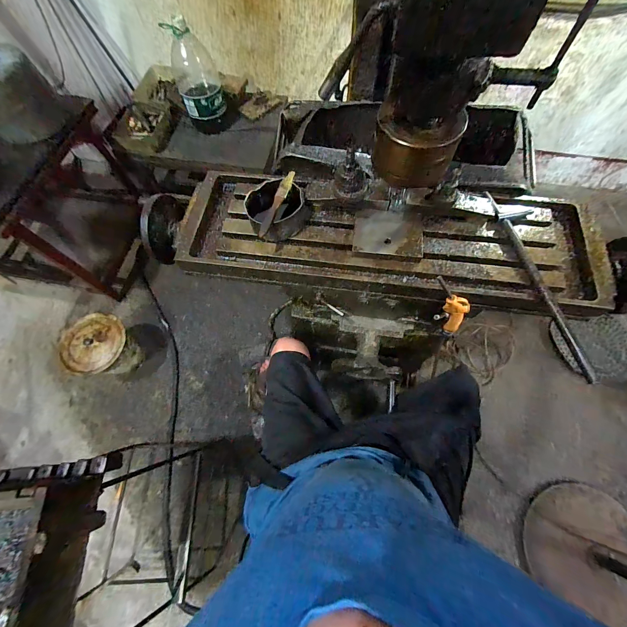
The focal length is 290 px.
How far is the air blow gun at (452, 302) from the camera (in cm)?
57.7
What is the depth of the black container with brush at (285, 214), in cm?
56.2
